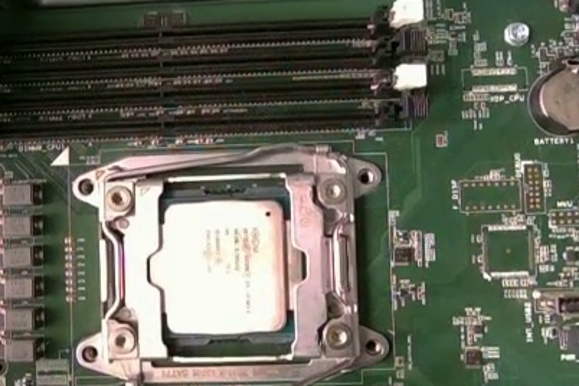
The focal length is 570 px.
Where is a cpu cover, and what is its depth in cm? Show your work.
Pixel: (329, 265)
Edge pixels: (100, 269), (355, 262)
Span in the image = √((355 − 100)² + (269 − 262)²) = 255 px
Physical span ≈ 8.3 cm
Depth = focal length × physical span / span in the image = 570 × 8.3 / 255 = 18.6 cm
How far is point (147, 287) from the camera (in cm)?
18.5
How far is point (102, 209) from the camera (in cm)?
18.8
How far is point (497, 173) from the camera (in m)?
0.188
